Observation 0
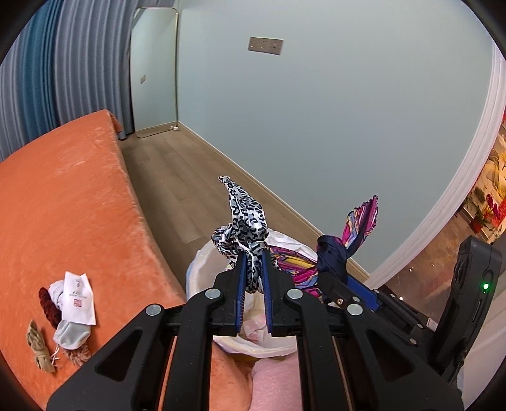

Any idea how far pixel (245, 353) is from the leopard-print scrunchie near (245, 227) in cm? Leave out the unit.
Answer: 22
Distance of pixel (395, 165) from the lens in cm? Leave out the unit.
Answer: 62
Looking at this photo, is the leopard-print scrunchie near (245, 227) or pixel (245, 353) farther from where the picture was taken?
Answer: pixel (245, 353)
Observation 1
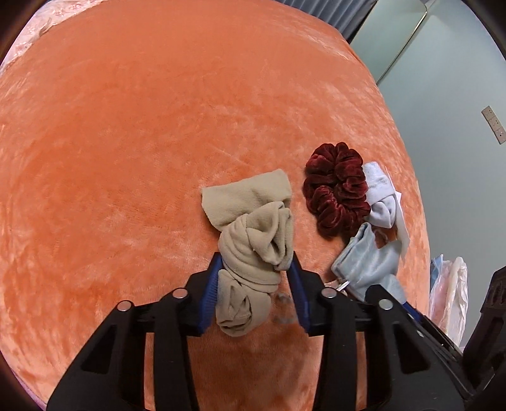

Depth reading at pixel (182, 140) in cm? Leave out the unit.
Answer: 16
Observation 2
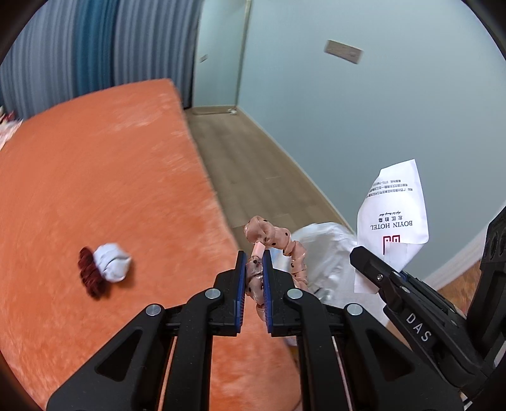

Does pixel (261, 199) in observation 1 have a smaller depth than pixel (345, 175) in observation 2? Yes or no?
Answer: yes
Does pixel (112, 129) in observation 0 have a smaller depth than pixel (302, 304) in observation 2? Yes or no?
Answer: no
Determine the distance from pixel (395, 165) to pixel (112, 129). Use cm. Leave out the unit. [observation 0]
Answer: 137
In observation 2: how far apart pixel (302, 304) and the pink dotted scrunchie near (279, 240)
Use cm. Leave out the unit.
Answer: 7
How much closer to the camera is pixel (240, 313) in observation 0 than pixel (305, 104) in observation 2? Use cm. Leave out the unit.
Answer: 105
